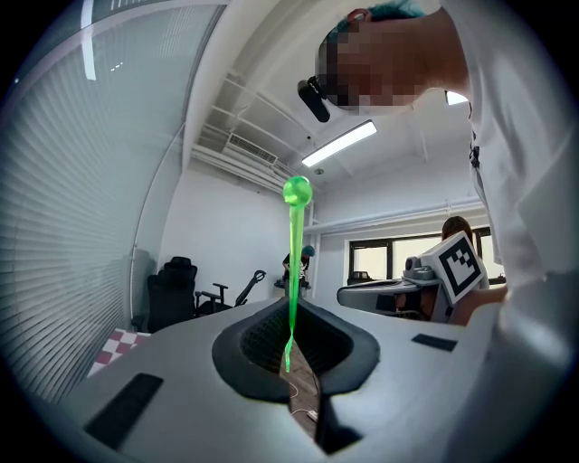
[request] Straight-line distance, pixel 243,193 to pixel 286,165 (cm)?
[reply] approximately 108.2cm
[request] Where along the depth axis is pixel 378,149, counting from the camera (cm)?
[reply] approximately 208.5cm
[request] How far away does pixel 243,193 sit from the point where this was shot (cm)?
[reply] approximately 268.7cm
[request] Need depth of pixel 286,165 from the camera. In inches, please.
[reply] approximately 110.0in
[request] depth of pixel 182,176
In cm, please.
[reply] approximately 188.8cm
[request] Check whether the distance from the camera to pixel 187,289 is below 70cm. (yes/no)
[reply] no
